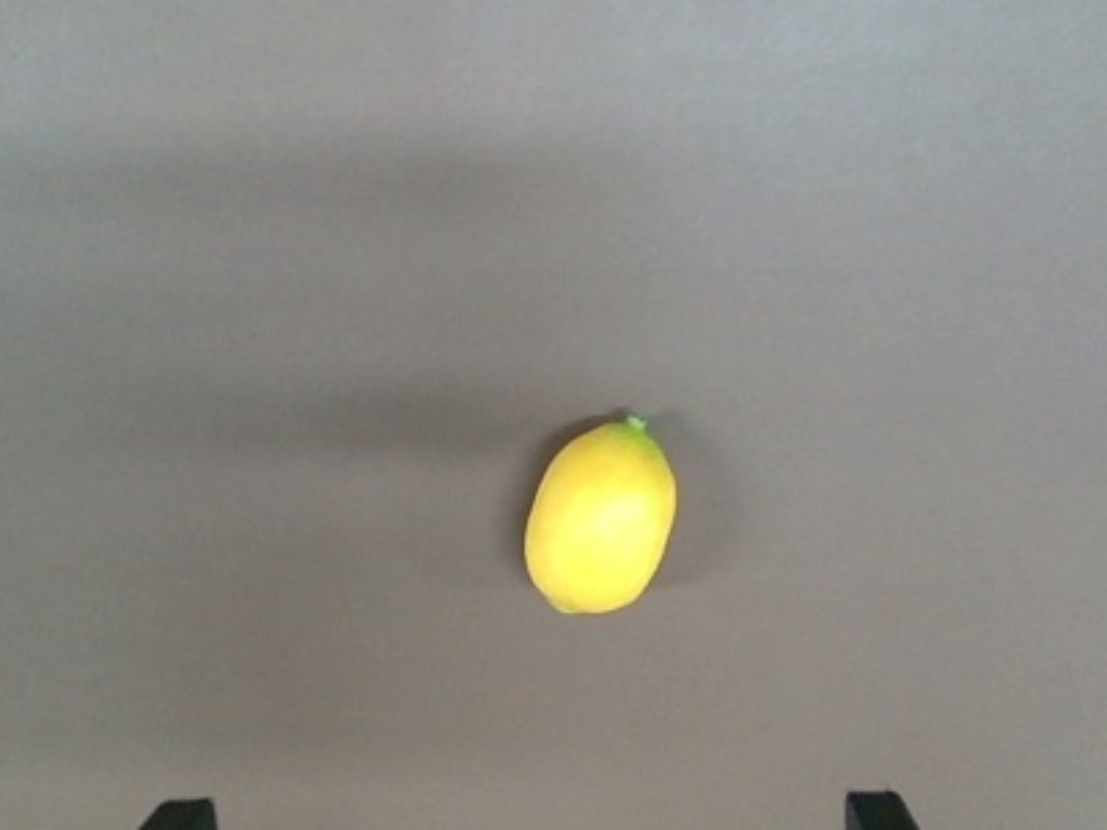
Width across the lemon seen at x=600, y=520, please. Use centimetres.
6.3 centimetres
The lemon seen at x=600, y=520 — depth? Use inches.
17.3 inches
